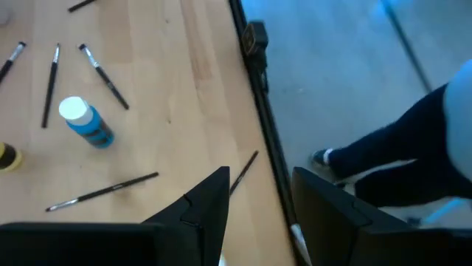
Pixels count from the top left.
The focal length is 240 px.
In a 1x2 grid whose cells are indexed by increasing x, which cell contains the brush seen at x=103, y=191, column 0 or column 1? column 0
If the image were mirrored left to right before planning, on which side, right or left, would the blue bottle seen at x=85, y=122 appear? right
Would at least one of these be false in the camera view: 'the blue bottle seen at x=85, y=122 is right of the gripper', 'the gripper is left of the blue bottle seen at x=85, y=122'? yes
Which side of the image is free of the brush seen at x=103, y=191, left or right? right
